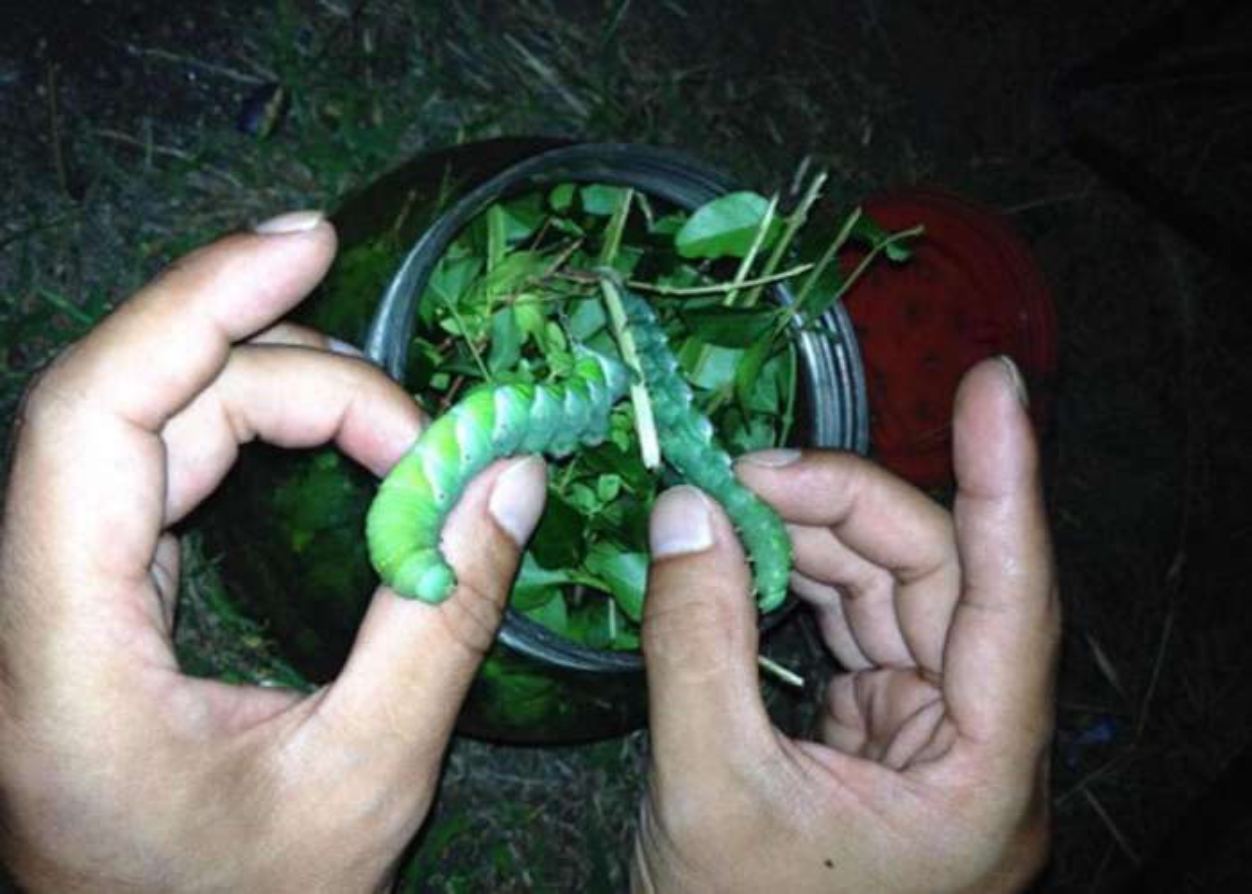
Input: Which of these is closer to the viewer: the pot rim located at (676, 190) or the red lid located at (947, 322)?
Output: pot rim
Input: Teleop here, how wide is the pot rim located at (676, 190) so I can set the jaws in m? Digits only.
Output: 0.108
